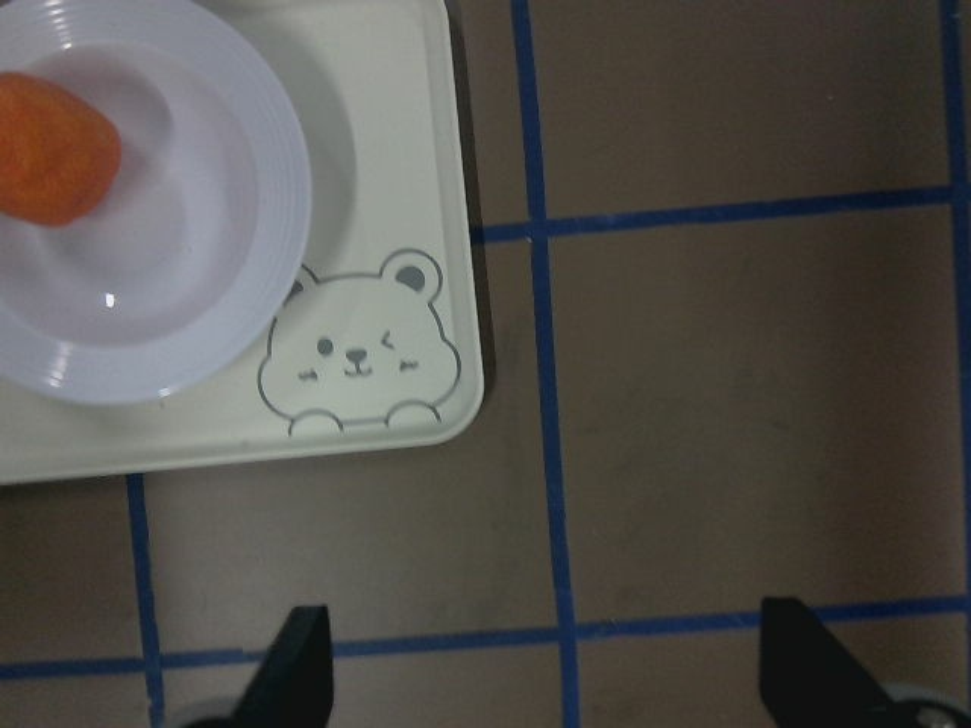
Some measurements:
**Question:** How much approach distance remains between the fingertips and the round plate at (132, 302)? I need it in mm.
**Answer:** 253

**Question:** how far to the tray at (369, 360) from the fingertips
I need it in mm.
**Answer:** 265

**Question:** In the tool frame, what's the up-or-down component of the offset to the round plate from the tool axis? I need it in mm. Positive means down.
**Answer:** -65

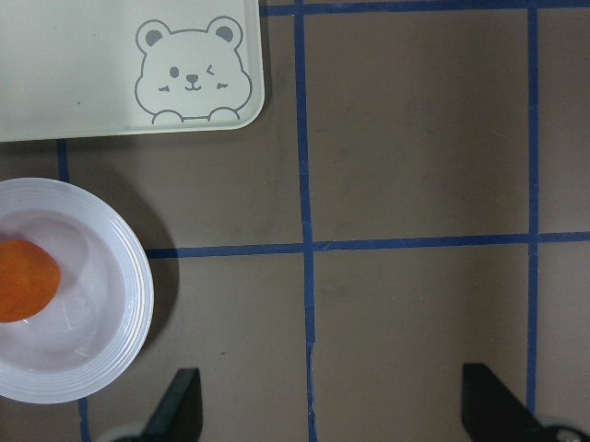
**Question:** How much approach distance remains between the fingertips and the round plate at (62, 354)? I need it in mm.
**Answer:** 273

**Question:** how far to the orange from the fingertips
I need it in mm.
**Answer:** 361

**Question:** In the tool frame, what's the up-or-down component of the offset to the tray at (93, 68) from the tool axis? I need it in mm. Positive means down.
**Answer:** -179

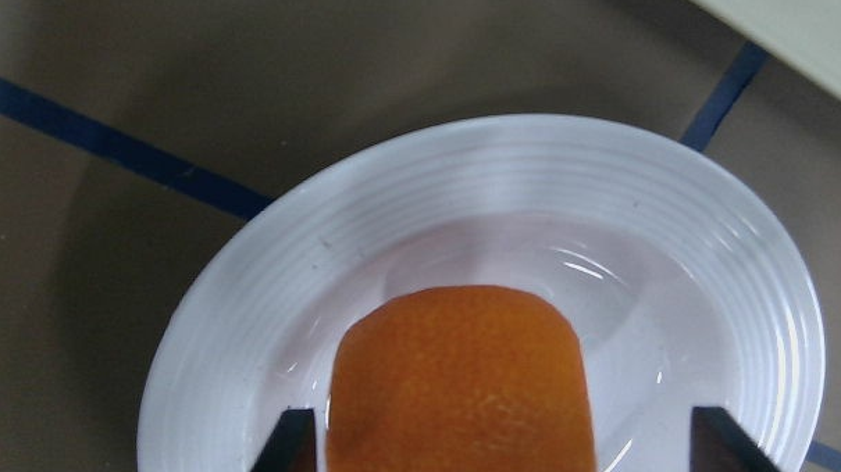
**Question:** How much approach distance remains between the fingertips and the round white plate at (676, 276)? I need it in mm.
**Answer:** 50

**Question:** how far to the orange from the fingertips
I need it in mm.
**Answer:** 12

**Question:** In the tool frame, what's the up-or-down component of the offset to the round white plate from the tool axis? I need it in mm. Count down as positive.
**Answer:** -26

